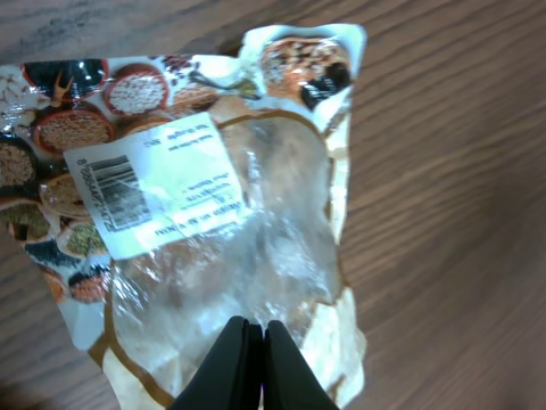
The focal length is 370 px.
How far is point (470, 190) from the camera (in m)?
0.254
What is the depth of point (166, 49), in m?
0.148
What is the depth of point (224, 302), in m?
0.147
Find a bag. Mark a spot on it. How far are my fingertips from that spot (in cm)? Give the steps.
Where the fingertips would meet: at (253, 336), depth ≈ 9.5 cm
Bag: at (158, 163), depth ≈ 12.0 cm
Ahead = object depth − fingertip depth = 12.0 − 9.5 = 2.5 cm
Right of the fingertips ≈ -3.1 cm
Down from the fingertips ≈ -4.8 cm
Total distance = √(ahead² + right² + down²) = √(2.5² + (-3.1)² + (-4.8)²) = 6.2 cm
